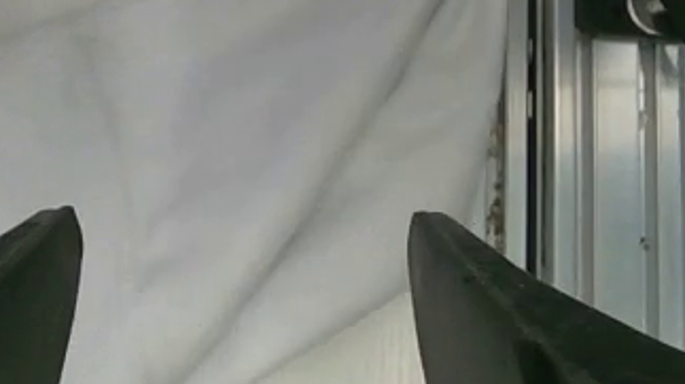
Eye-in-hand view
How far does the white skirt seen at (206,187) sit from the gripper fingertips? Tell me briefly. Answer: Straight-line range from the fingertips to the white skirt seen at (206,187): 21 centimeters.
